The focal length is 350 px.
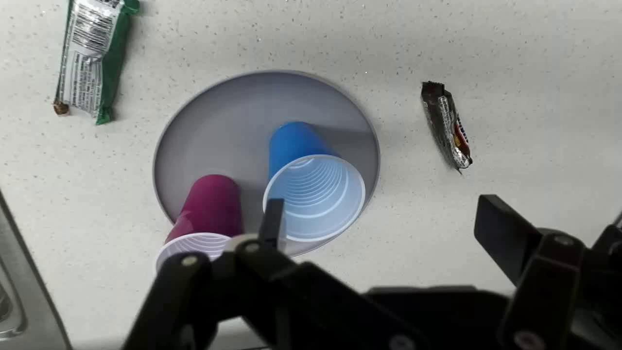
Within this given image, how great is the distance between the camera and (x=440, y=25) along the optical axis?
14.81 inches

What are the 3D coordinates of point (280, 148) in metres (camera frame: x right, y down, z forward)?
(-0.033, -0.021, 0.340)

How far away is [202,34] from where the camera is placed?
1.103 feet

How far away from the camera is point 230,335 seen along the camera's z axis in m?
0.587

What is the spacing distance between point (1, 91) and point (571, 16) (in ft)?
1.941

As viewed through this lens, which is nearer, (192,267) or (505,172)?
(192,267)

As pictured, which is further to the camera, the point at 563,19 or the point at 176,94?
the point at 563,19

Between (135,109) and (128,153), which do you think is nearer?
(135,109)

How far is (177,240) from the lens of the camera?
31.0 cm

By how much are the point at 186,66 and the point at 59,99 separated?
0.382 feet

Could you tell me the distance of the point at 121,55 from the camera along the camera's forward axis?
1.072 feet

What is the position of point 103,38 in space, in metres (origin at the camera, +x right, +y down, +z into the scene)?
(-0.177, -0.112, 0.298)

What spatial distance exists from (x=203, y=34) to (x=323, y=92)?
0.133 meters

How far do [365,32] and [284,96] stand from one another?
10.6 cm

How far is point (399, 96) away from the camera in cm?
41.2

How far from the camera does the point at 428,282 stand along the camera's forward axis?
0.620 metres

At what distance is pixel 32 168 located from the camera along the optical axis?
373 millimetres
